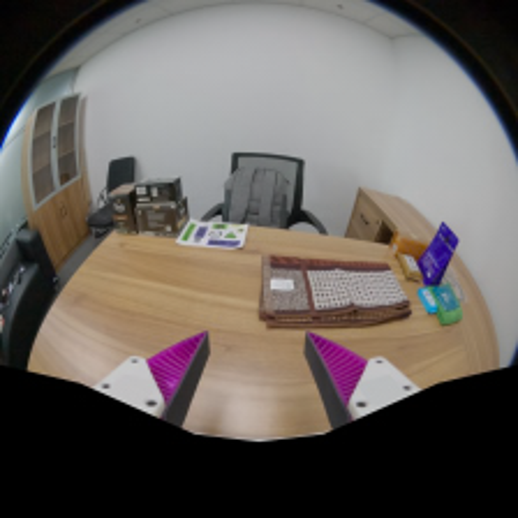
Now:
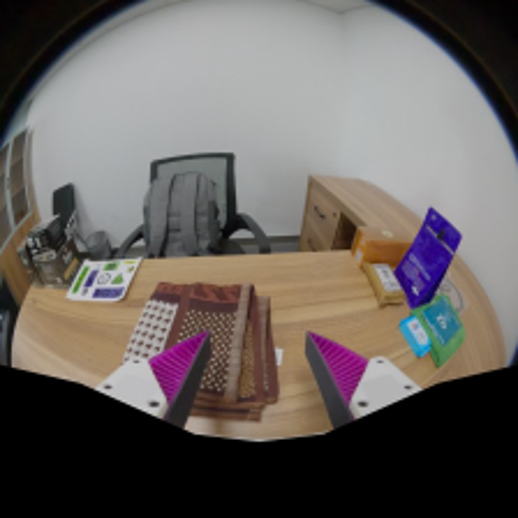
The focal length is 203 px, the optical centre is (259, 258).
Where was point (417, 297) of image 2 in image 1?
[429, 278]
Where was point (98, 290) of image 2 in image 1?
[211, 240]
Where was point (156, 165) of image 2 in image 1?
[236, 157]
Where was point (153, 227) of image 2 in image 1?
[235, 207]
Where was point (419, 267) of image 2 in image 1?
[432, 259]
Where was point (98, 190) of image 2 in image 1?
[162, 168]
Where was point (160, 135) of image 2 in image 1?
[232, 129]
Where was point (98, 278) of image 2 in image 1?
[209, 233]
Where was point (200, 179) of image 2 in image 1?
[277, 175]
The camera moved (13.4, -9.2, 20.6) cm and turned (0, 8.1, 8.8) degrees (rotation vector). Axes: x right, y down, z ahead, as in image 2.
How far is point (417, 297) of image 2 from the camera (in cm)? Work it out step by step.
In image 1: (429, 278)
Lens distortion: too large to triangulate
Estimated depth ≈ 31.4 cm
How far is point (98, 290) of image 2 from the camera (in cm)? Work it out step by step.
In image 1: (211, 240)
Lens distortion: too large to triangulate
Estimated depth ≈ 32.8 cm
